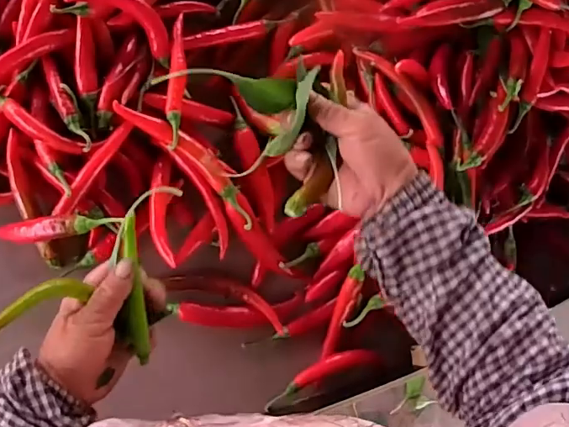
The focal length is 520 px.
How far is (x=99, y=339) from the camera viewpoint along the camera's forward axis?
34.5 centimetres

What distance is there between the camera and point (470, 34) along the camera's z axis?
571mm

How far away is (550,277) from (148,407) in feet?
1.741

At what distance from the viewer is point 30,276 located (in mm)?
471

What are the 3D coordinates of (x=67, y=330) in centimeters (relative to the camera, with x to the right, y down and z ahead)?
(-15.5, 8.5, 34.3)

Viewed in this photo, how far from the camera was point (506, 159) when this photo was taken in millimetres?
563

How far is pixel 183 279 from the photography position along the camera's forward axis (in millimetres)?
500

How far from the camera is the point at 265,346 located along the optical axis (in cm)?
53.0

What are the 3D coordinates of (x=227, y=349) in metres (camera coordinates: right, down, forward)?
(-0.057, 0.141, 0.520)

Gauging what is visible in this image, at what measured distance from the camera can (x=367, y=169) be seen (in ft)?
1.226

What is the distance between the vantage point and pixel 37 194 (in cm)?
47.7

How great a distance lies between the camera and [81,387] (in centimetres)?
34.1

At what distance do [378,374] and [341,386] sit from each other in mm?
49

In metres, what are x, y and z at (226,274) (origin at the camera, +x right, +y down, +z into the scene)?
(-0.059, 0.062, 0.519)
